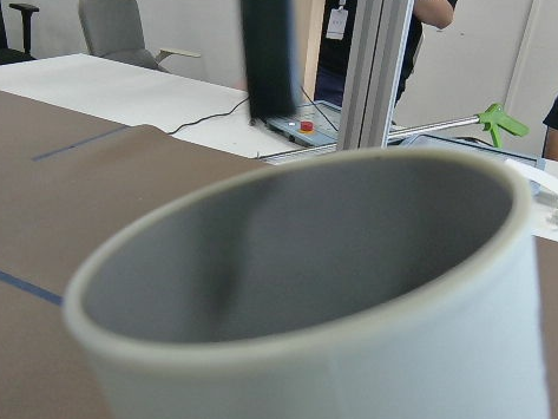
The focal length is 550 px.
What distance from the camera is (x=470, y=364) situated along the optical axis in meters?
0.074

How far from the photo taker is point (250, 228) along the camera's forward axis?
13.1cm

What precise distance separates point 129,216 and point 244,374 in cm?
58.4

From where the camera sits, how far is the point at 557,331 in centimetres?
50.2

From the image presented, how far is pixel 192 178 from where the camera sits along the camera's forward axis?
740 millimetres

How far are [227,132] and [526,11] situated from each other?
5.352ft

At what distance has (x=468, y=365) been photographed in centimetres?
7.3

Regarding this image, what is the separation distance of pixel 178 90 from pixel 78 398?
1.225 m

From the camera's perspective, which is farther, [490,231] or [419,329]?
[490,231]

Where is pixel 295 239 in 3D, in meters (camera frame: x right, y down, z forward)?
(0.004, 0.007, 0.133)

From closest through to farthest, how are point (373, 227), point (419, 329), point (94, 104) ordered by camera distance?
1. point (419, 329)
2. point (373, 227)
3. point (94, 104)

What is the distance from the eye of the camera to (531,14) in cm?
218.2

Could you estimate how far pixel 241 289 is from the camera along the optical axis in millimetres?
134

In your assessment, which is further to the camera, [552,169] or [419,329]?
[552,169]

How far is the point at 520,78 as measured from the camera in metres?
2.294

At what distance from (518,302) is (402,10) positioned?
1.952 ft

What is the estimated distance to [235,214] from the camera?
0.130 metres

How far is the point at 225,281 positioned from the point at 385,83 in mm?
566

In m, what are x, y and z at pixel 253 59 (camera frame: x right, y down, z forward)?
(-0.007, -0.043, 0.155)

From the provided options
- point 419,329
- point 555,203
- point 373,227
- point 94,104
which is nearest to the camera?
point 419,329

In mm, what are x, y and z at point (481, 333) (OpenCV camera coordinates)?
(28, 17, 74)

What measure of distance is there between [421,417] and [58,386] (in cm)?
37.9

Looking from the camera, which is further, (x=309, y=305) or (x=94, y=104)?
(x=94, y=104)
